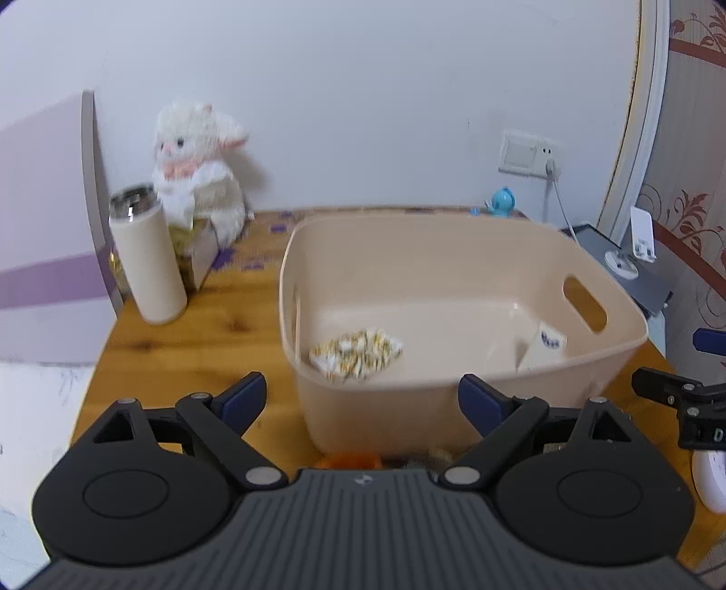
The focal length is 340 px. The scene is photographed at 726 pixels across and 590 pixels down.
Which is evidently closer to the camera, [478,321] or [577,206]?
[478,321]

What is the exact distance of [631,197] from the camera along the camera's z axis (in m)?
0.702

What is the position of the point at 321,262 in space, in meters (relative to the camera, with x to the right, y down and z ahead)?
(-0.044, -0.035, 0.345)

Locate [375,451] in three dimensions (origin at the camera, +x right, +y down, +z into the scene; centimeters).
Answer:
(0.8, 11.5, 23.3)

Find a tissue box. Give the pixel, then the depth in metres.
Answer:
[198, 254], 0.407 metres

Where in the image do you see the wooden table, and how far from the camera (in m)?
(191, 336), 0.347 m

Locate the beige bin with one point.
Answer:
[454,409]

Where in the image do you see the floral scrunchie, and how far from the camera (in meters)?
[356,354], 0.314 meters

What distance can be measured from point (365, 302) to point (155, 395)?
25.2 cm

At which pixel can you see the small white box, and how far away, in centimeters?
(542,347), 29.6 centimeters

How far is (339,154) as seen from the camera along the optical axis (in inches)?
22.59

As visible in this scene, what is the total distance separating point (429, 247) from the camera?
36.0 cm

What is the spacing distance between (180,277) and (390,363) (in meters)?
0.269

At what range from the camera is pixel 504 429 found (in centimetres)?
7.8

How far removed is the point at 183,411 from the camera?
0.083 metres

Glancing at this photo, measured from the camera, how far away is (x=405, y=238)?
0.349 meters

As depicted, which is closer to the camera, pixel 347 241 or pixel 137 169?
pixel 347 241

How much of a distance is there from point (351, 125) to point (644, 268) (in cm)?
75.8

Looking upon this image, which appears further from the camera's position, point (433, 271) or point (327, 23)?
point (327, 23)

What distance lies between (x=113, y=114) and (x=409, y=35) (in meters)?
0.540

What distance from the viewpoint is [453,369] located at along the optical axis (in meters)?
0.332

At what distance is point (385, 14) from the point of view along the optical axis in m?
0.421

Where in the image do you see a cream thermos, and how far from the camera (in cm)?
(148, 268), 31.2 cm
